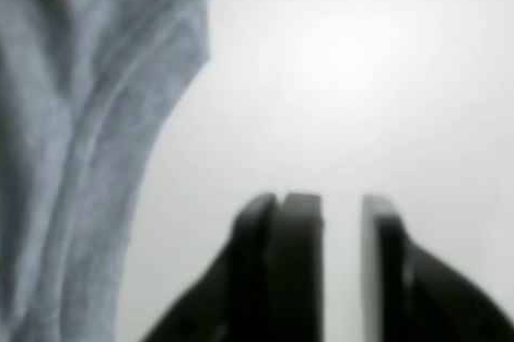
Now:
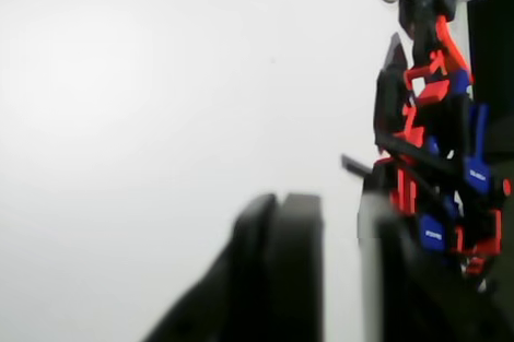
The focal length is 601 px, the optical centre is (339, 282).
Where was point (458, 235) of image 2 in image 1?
out of view
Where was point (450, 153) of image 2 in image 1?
out of view
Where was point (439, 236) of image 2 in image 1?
out of view
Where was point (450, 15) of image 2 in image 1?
out of view
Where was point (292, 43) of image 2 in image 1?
out of view
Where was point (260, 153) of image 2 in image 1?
out of view
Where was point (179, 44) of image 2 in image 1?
out of view
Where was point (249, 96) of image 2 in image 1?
out of view
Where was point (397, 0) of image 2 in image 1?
out of view
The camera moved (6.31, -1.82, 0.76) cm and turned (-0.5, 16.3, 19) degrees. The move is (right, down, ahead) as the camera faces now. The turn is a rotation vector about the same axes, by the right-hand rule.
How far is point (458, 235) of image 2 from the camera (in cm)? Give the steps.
Match in image 1: out of view, so can't triangulate
Depth by eye ≈ 71.4 cm
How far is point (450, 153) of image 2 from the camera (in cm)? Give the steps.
Match in image 1: out of view, so can't triangulate
Depth by eye ≈ 68.4 cm
